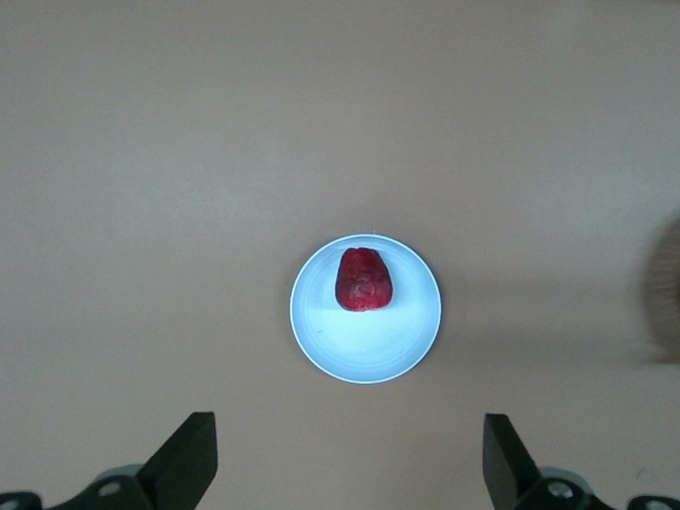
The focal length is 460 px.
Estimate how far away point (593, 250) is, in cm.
62.2
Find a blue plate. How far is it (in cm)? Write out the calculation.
Location: (365, 346)
Edge pixels: (290, 308), (440, 308)
Apparent span = 440 − 290 = 150 px
Physical span ≈ 19.8 cm
Distance from the camera = focal length × physical span ÷ apparent span = 460 × 19.8 ÷ 150 = 60.7 cm
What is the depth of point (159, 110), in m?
0.592
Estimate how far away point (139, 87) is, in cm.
58.9
